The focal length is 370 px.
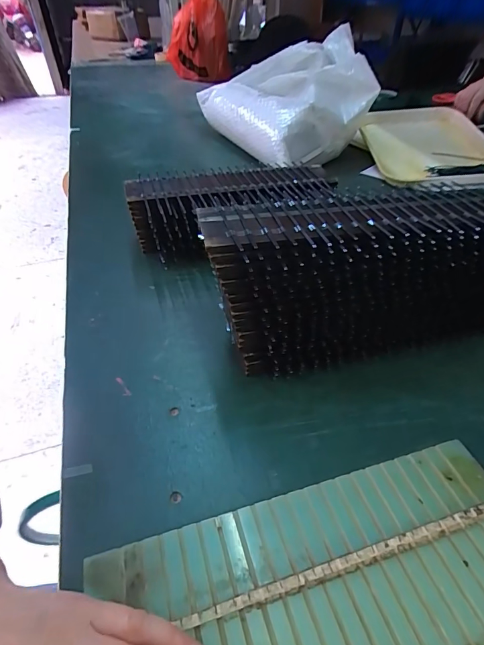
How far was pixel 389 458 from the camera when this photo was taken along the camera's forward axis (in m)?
0.28

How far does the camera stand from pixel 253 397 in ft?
1.05

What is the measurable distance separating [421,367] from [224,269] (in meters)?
0.21

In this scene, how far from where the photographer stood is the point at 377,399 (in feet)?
1.04

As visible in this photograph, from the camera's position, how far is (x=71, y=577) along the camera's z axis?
0.708ft

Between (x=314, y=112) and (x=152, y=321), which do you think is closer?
(x=152, y=321)

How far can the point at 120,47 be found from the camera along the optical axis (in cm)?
183.9

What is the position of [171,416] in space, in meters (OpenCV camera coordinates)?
(-0.057, 0.077, 0.305)

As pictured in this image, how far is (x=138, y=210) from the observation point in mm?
446

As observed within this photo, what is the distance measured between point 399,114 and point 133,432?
2.938ft

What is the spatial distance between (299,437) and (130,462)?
0.13 meters

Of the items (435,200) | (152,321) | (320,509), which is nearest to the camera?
(320,509)

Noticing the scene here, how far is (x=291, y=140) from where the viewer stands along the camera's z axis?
0.64m

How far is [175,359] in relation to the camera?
34.8cm

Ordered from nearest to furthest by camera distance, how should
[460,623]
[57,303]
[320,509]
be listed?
[460,623] < [320,509] < [57,303]

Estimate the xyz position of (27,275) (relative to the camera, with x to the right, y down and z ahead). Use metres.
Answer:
(-0.965, -0.212, 1.680)

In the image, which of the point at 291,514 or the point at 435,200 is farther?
the point at 435,200

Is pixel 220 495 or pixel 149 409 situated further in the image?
pixel 149 409

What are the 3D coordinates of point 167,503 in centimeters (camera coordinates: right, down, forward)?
(-5.0, 12.1, 25.1)

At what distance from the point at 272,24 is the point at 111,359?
1.25 meters

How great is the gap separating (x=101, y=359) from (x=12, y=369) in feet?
3.83

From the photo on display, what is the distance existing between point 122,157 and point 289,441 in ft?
2.33

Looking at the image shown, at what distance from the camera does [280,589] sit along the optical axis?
0.21 m
